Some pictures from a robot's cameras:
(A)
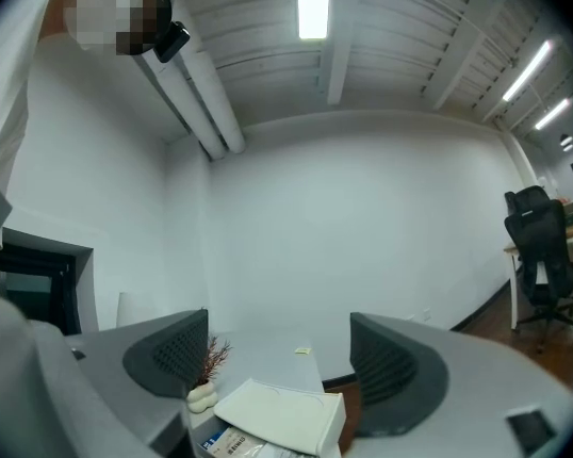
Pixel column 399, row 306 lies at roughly 1.10 metres from the camera.
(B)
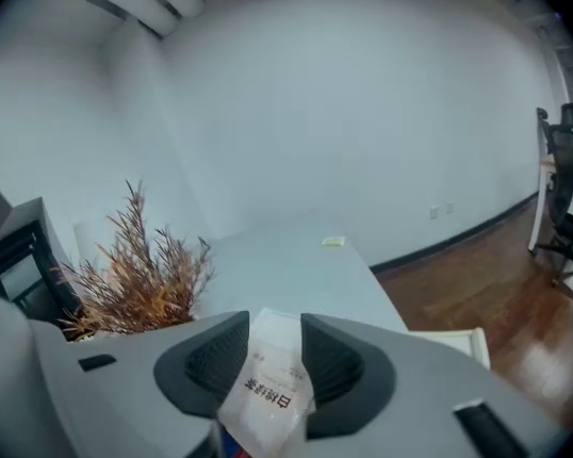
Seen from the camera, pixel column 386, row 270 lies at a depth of 1.16 metres.
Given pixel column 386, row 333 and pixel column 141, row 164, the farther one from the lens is pixel column 141, row 164.
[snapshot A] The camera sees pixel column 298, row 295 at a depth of 1.18 metres.
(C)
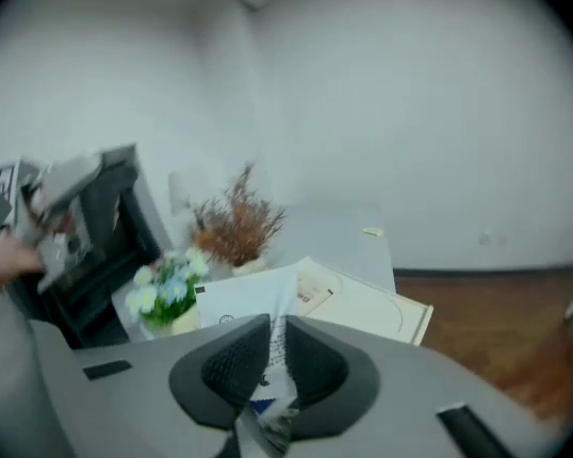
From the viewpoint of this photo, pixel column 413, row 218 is 0.93 metres away.
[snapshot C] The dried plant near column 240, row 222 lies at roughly 0.32 metres from the camera.
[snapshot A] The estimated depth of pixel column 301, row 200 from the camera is 1.36 metres.
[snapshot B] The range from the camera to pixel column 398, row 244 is 1.06 metres.
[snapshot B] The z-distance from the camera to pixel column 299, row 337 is 0.15 metres.
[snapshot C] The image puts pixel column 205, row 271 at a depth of 0.26 metres.
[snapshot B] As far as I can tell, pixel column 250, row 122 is 0.80 metres from the camera.
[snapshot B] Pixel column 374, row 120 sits 0.80 metres from the camera.
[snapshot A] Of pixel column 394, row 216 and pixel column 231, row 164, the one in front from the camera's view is pixel column 394, row 216.
